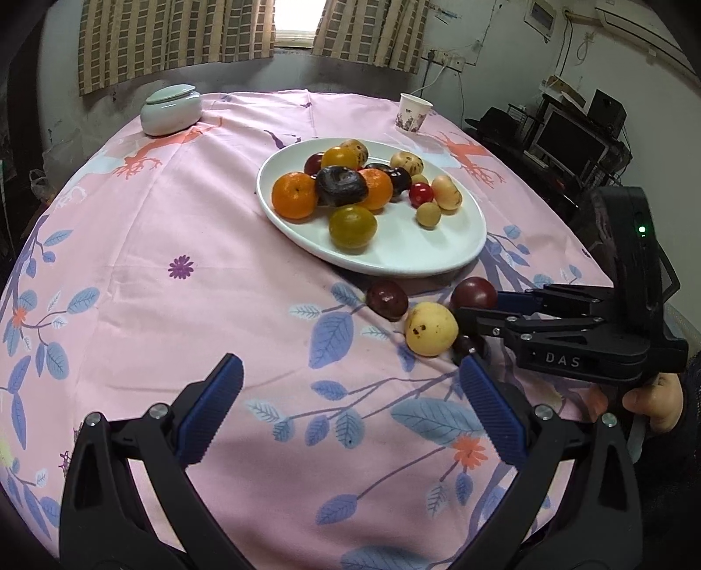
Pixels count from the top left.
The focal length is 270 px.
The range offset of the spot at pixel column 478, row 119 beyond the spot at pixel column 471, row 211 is 36.1 inches.
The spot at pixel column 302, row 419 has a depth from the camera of 5.8 inches.
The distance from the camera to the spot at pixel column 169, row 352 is 6.0 inches.
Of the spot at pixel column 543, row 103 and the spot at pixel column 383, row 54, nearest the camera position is the spot at pixel column 383, row 54.
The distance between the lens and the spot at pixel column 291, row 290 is 8.2 inches.
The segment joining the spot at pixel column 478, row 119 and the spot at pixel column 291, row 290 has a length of 61.7 inches.
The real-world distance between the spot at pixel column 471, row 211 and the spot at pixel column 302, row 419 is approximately 11.3 inches.
